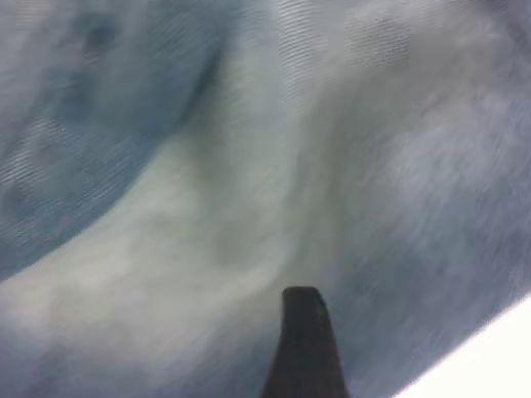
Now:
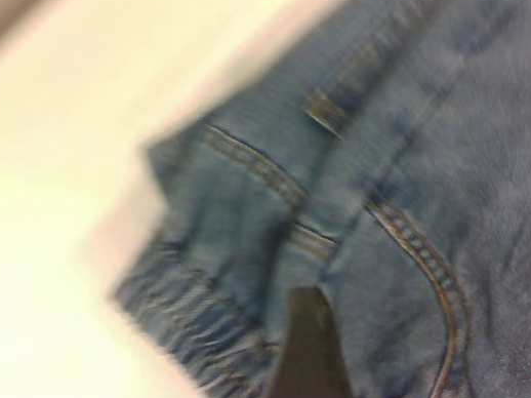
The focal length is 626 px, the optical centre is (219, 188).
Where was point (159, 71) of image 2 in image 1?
out of view
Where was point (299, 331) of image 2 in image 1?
on the gripper
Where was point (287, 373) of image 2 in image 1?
on the gripper
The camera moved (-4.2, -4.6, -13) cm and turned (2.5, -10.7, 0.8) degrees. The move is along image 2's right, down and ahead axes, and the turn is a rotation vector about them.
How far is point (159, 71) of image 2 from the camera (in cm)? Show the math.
Same point in image 1: out of view, so can't triangulate
Estimated depth ≈ 34.1 cm
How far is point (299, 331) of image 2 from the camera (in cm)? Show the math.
Same point in image 1: it moves with the camera, so can't triangulate
Estimated depth ≈ 10.6 cm
